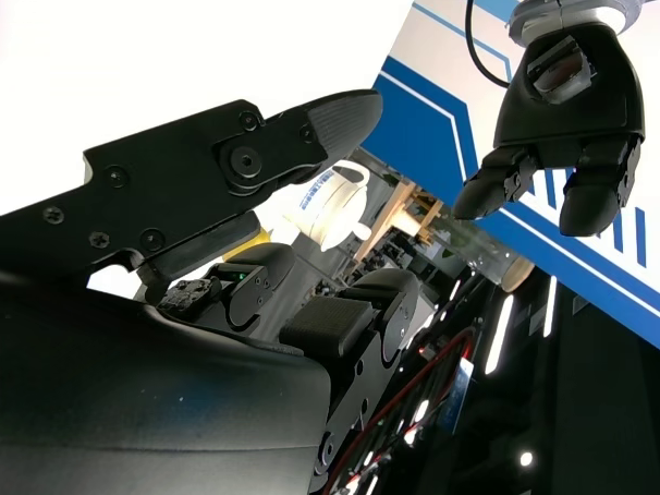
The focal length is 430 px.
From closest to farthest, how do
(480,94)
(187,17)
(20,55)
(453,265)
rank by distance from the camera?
(20,55) → (187,17) → (480,94) → (453,265)

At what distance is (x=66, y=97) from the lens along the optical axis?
218mm

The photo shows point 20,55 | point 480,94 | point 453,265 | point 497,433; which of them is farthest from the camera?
point 453,265

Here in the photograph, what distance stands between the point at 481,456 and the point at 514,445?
1.133 feet

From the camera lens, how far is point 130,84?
25.0 cm

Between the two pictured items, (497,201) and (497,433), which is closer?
(497,201)

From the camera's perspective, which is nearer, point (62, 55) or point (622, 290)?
point (62, 55)

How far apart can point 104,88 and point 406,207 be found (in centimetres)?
137.9

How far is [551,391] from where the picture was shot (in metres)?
3.695

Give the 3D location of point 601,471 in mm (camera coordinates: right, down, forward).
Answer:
(1859, 1532, 2880)

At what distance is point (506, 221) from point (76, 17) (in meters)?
1.157

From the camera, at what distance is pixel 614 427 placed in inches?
118.91

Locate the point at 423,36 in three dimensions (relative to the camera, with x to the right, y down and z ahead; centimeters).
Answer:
(23.0, -52.0, 105.7)

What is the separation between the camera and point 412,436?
4742mm

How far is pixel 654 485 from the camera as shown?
2582mm

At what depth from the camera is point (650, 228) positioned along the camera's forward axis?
1.018 meters

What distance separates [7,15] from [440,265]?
5.788 meters

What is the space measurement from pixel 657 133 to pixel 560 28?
0.786m

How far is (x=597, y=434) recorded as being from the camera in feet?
10.144

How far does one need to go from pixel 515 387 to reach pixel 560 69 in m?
4.385

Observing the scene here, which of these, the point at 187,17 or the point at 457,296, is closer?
the point at 187,17

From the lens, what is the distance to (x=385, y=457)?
481.9 centimetres

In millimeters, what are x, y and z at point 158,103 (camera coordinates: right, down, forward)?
(-110, -93, 276)
